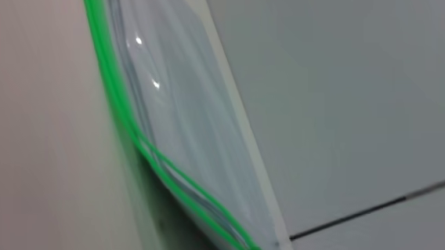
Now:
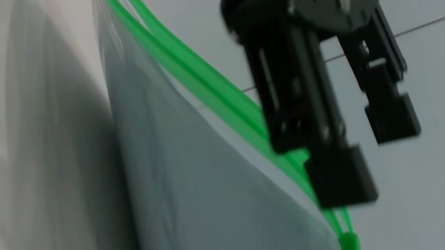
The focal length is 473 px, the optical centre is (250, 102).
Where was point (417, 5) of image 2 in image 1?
out of view
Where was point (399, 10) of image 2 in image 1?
out of view
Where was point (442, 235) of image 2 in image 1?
out of view
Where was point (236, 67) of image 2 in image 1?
out of view
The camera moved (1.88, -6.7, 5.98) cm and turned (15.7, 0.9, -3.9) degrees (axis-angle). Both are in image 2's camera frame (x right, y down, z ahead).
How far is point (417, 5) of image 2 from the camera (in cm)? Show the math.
Match in image 1: out of view, so can't triangulate
Estimated depth: about 55.4 cm
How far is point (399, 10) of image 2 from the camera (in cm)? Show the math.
Match in image 1: out of view, so can't triangulate
Estimated depth: about 55.6 cm
